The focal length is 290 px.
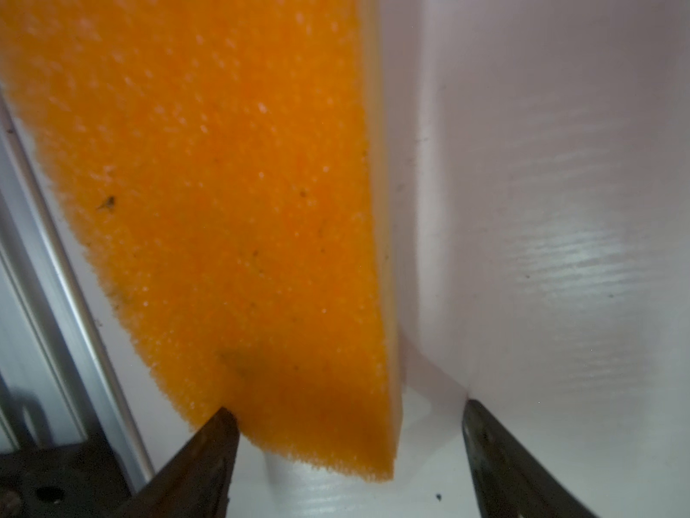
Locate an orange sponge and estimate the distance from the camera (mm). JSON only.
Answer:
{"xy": [211, 201], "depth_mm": 74}

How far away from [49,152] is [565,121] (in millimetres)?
140

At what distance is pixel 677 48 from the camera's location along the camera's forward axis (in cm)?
6.7

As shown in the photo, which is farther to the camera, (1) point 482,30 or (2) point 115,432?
(2) point 115,432

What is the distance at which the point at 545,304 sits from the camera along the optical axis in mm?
86

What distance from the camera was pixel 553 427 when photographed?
0.10 meters

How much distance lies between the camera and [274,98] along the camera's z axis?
6.2 centimetres

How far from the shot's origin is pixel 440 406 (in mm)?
97

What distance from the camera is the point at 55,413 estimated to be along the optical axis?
0.11 m

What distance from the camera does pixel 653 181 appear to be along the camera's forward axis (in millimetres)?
75

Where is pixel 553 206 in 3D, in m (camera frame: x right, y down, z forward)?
(0.058, -0.014, 0.079)

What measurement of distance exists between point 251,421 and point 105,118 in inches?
3.56

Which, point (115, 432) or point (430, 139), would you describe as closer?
point (430, 139)

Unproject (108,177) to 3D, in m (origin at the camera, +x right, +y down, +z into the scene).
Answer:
(-0.063, -0.020, 0.077)

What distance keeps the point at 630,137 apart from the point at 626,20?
0.03 metres

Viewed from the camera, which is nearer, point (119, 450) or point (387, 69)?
point (387, 69)

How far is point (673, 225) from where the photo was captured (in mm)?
77
